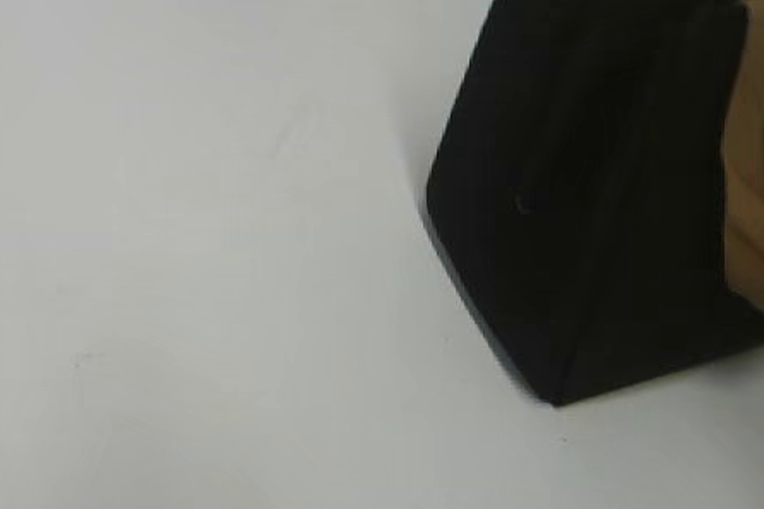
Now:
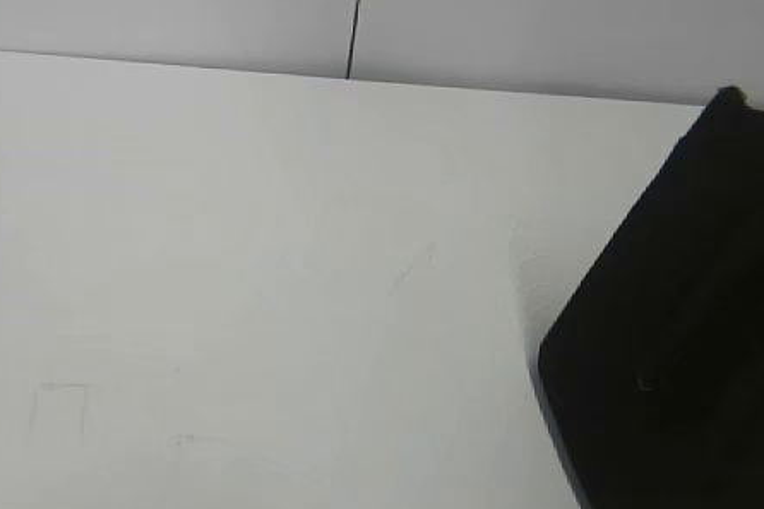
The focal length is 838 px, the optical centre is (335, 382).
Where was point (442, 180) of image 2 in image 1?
[299, 25]
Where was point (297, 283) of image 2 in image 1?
[167, 171]
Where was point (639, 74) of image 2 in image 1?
out of view
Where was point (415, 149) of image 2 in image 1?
out of view
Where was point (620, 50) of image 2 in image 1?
out of view
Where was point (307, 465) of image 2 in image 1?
[212, 357]
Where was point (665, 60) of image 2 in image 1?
out of view
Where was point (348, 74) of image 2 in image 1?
out of view
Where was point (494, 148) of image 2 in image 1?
out of view
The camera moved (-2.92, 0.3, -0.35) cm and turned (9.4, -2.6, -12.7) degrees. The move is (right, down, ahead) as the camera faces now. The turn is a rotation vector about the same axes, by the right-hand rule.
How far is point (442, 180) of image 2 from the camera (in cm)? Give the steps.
Match in image 1: (299, 25)
Lens distortion: small
Without the rotation = (299, 25) rotated by (-9.4, 2.6, 12.7) degrees = (398, 182)
Parallax in x = 398 - 442 = -44 px
Pixels from centre = 398 - 335 = 63 px
Depth = (focal length * move right - pixels from centre * move ahead) / parallax = (838 * (-2.92) - 63 * (-0.35)) / (-44) = (-2446.96 - (-22.05)) / (-44) = -2424.91 / (-44) = 55.1 cm
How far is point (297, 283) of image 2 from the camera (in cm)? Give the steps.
Match in image 1: (167, 171)
Lens distortion: small
Without the rotation = (167, 171) rotated by (-9.4, 2.6, 12.7) degrees = (244, 286)
Parallax in x = 244 - 297 = -53 px
Pixels from centre = 244 - 335 = -91 px
Depth = (focal length * move right - pixels from centre * move ahead) / parallax = (838 * (-2.92) - (-91) * (-0.35)) / (-53) = (-2446.96 - 31.85) / (-53) = -2478.81 / (-53) = 46.8 cm
